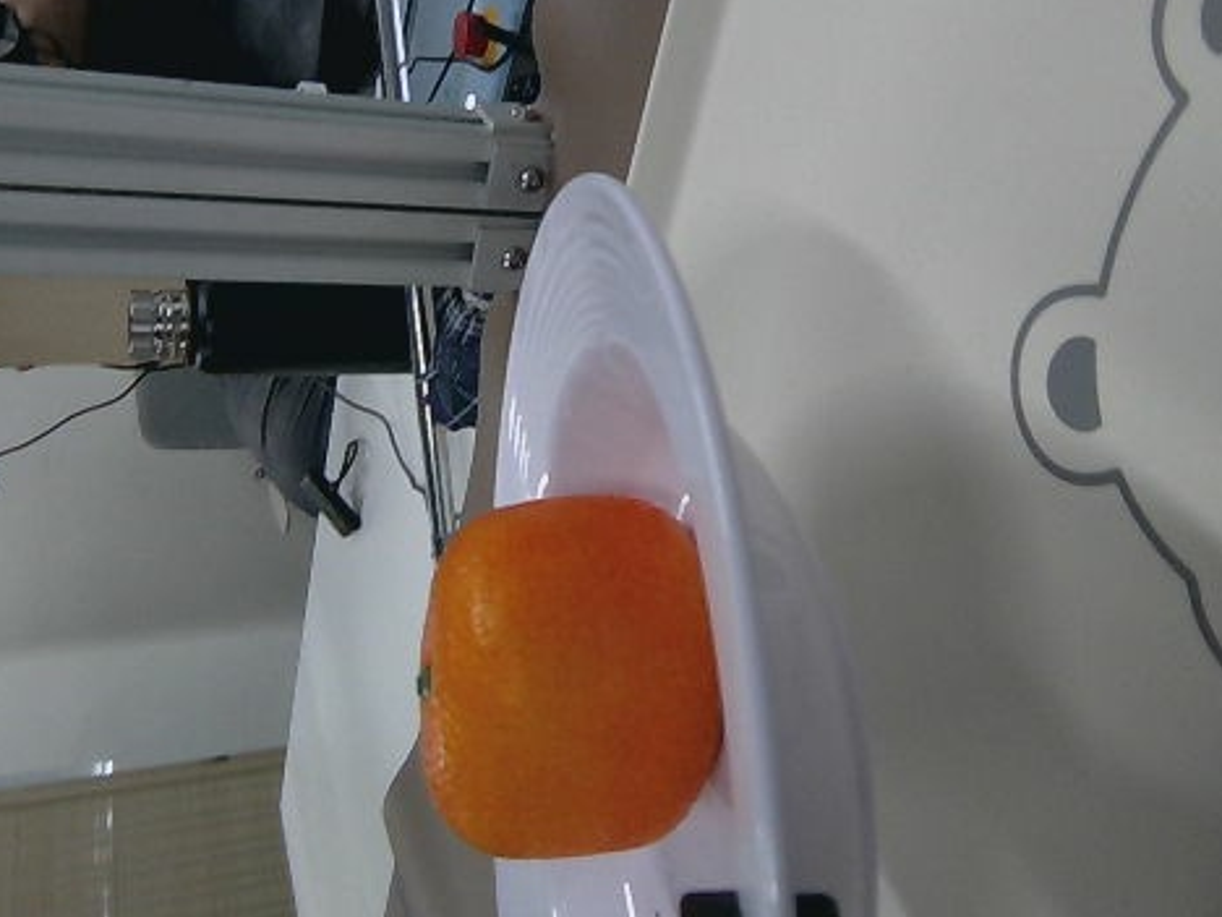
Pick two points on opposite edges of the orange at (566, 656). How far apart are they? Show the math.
Physical span ≈ 6.0 cm
Endpoints: (558, 500), (578, 852)
Span in the image = √((578 − 558)² + (852 − 500)²) = 353 px
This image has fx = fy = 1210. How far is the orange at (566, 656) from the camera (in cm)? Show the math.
Distance = focal length × physical span / span in the image = 1210 × 6.0 / 353 = 20.6 cm
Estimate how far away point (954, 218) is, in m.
0.246
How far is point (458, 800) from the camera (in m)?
0.205
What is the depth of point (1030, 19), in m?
0.229
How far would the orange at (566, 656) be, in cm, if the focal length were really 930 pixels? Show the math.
Distance = focal length × physical span / span in the image = 930 × 6.0 / 353 = 15.8 cm
